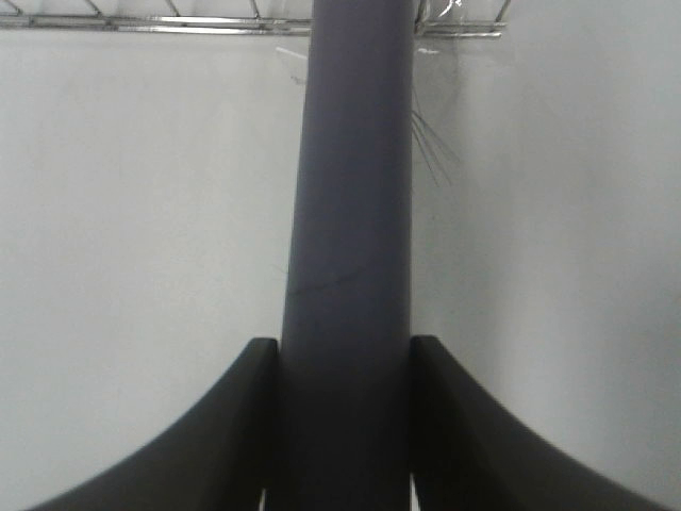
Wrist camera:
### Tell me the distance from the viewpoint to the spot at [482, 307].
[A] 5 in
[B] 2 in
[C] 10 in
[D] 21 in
C

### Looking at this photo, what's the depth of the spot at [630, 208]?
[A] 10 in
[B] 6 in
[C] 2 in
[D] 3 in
A

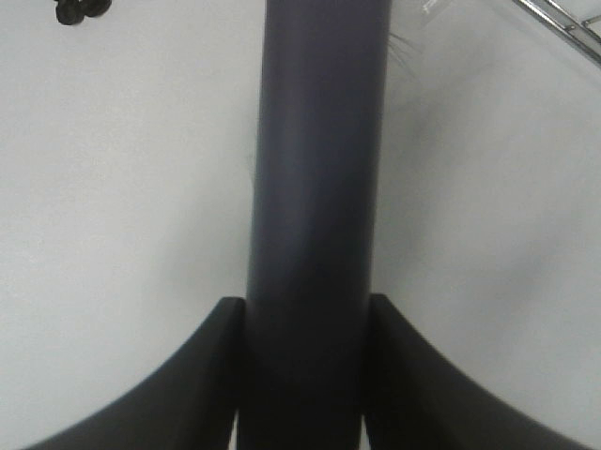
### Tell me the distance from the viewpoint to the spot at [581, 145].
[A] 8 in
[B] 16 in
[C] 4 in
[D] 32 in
A

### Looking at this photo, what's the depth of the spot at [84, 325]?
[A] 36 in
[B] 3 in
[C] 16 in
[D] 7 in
D

